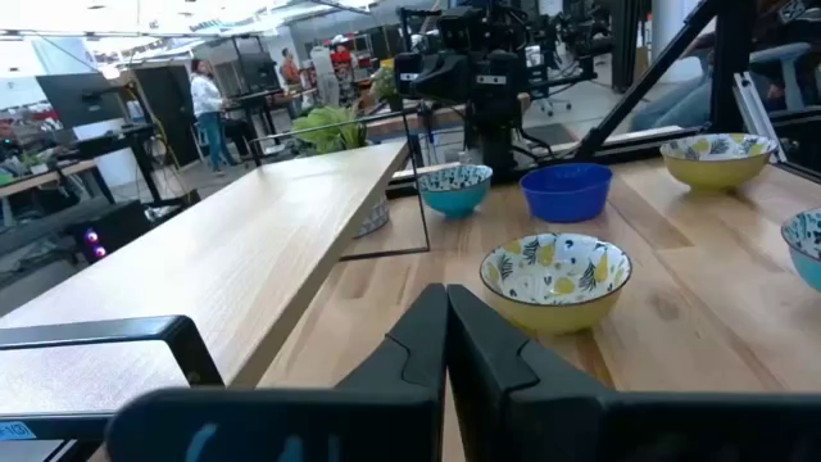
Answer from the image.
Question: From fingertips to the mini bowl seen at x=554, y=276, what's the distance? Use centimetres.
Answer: 31

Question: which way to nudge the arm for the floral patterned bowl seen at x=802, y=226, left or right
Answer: right

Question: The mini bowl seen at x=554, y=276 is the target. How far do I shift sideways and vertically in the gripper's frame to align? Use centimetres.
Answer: right 12 and down 12

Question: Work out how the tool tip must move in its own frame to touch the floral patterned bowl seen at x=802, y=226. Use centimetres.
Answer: right 30, down 5 and forward 22

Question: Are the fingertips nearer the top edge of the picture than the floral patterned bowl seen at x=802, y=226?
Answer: no

